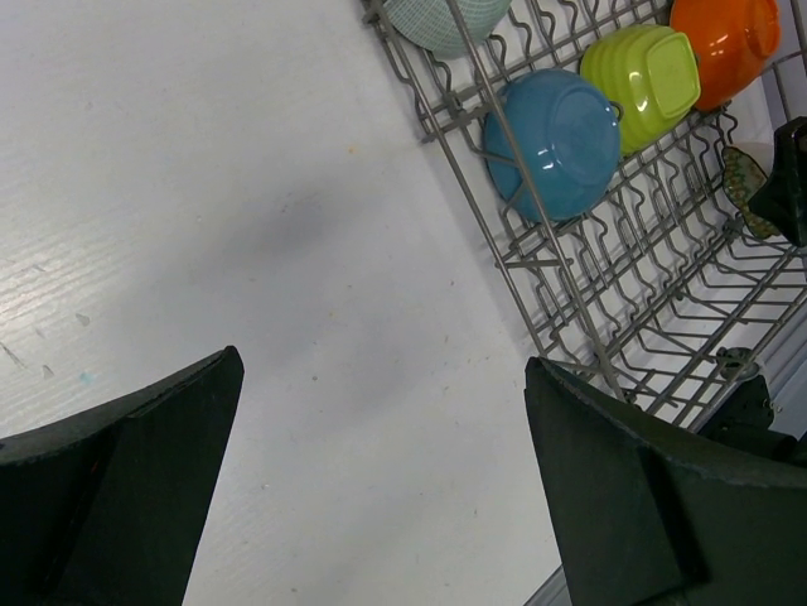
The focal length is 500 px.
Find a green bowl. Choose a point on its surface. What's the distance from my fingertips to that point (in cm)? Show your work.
Where the fingertips would meet: at (382, 365), depth ≈ 14.9 cm
Green bowl: at (643, 66), depth ≈ 38.1 cm
Ahead = object depth - fingertip depth = 38.1 - 14.9 = 23.2 cm
Right of the fingertips ≈ 19.5 cm
Down from the fingertips ≈ -20.5 cm
Distance = sqrt(ahead^2 + right^2 + down^2) = sqrt(23.2^2 + 19.5^2 + (-20.5)^2) = 36.6 cm
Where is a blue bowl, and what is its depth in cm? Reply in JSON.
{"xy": [561, 119], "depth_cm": 34.0}
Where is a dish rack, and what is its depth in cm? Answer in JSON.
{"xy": [651, 293], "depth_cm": 47.5}
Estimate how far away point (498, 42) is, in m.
0.377
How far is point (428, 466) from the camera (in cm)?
37.2
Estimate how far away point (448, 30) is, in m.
0.318
